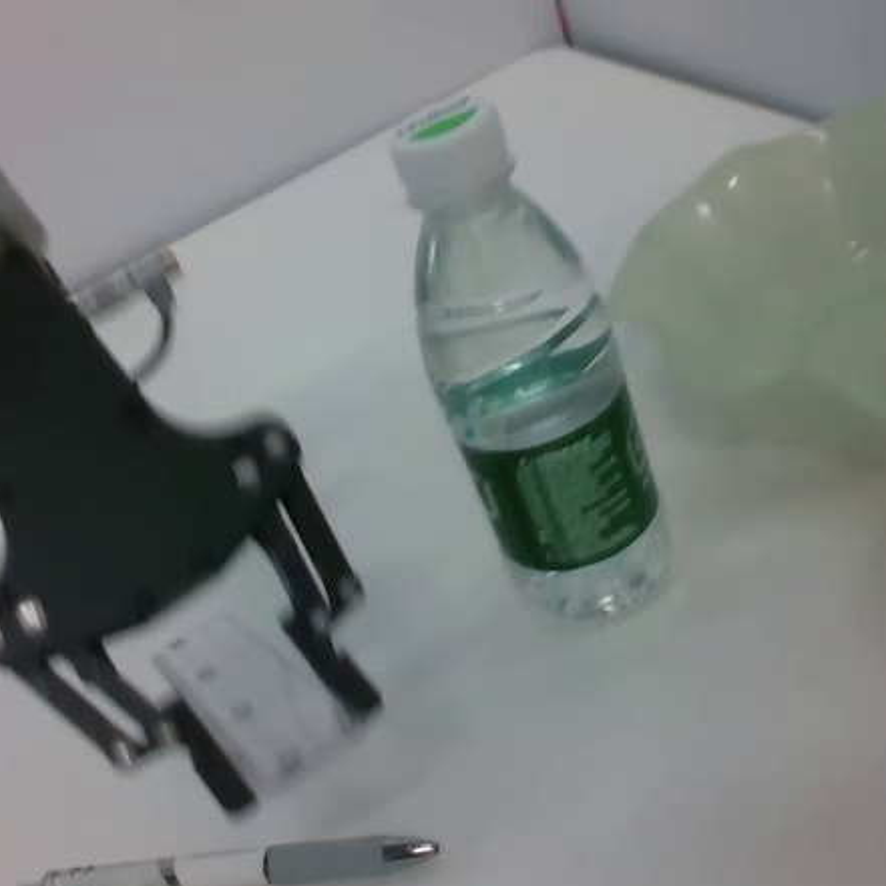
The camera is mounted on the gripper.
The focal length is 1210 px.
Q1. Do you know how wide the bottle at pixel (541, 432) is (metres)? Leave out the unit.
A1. 0.058

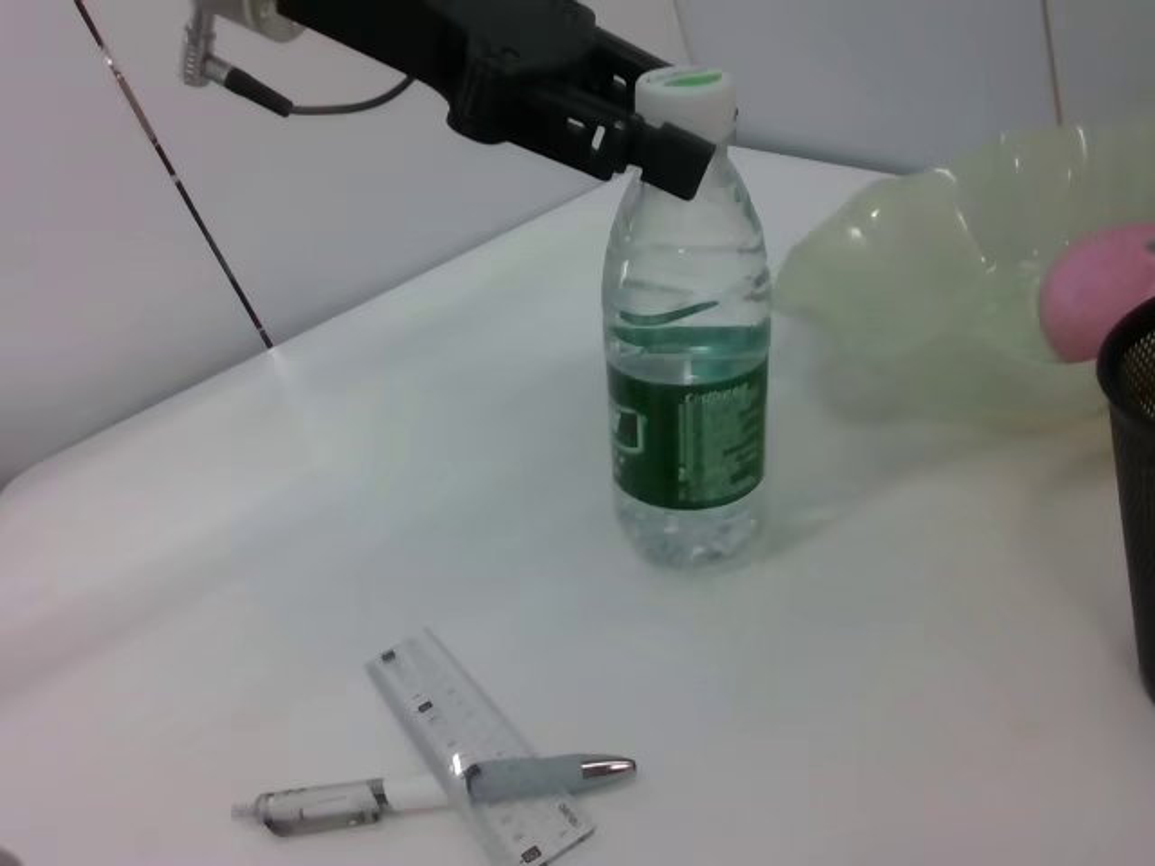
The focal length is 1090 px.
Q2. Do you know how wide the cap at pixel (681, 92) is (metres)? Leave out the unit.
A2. 0.032

